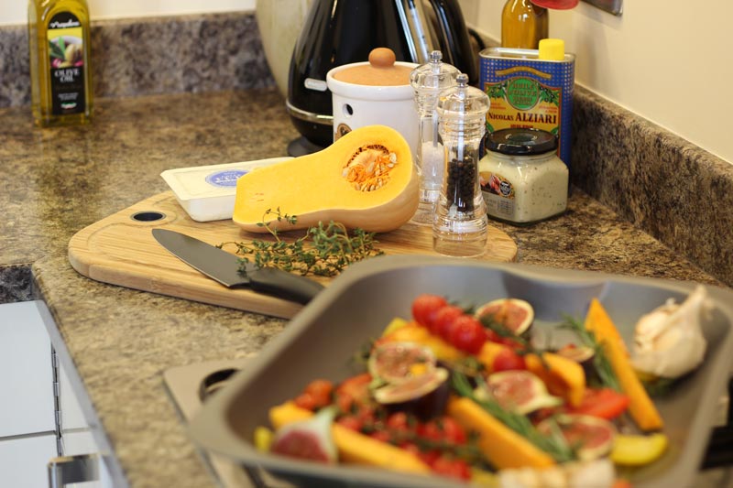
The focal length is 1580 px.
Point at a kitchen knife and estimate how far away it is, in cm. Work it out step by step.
Location: (230, 267)
Edges: (153, 236), (312, 297)
Apparent size = √((312 − 153)² + (297 − 236)²) = 170 px
Actual size ≈ 15.7 cm
Distance from the camera = focal length × actual size / apparent size = 1580 × 15.7 / 170 = 145.9 cm
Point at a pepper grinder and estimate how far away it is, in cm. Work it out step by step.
Location: (462, 172)
Edges: (460, 254), (462, 73)
Apparent size = √((462 − 460)² + (254 − 73)²) = 181 px
Actual size ≈ 17.2 cm
Distance from the camera = focal length × actual size / apparent size = 1580 × 17.2 / 181 = 150.1 cm
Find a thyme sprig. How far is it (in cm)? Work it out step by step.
Location: (308, 247)
Edges: (220, 247), (381, 251)
Apparent size = √((381 − 220)² + (251 − 247)²) = 161 px
Actual size ≈ 15.2 cm
Distance from the camera = focal length × actual size / apparent size = 1580 × 15.2 / 161 = 149.2 cm
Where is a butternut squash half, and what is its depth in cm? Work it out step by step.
Location: (333, 186)
Edges: (235, 206), (416, 171)
Apparent size = √((416 − 235)² + (206 − 171)²) = 184 px
Actual size ≈ 18.2 cm
Distance from the camera = focal length × actual size / apparent size = 1580 × 18.2 / 184 = 156.3 cm
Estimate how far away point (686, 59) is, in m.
1.52
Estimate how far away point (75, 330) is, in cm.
139.8
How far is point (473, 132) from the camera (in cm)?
147.4
